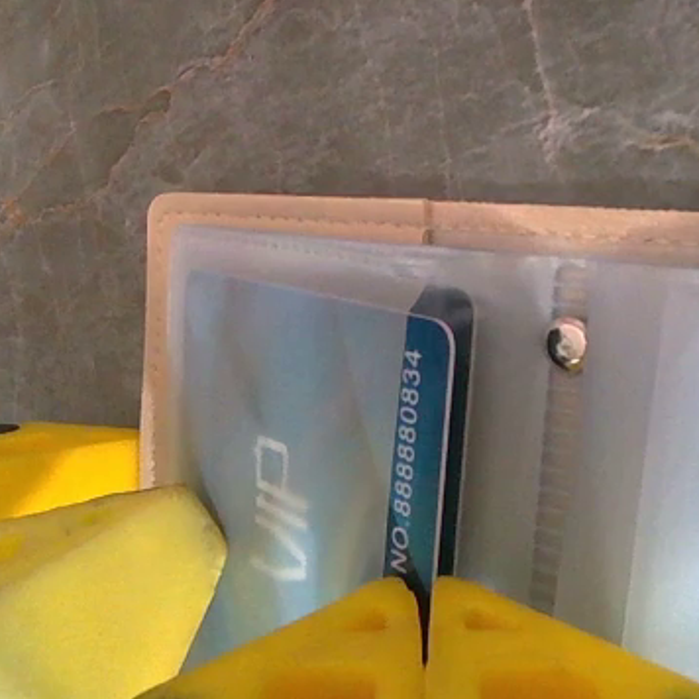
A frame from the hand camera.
Input: Which direction and how far sideways to align the fingertips with the snap stud @ (566, 340)? Reply in plain English.
Output: I need to move sideways to line up with the snap stud @ (566, 340), and the move is 0.6 inches right.
Input: From the hand camera, give the blue credit card @ (427, 436)'s vertical offset from the gripper centerline. Reply in plain English.
Output: According to the wrist camera, the blue credit card @ (427, 436) sits relative to the claw's center line at 0.9 inches up.
Input: How far ahead along the tool axis is the snap stud @ (566, 340) from the TCP? Reply in plain English.
Output: Projected onto the approach axis, the distance from the fingertips to the snap stud @ (566, 340) comes to 0.5 inches.
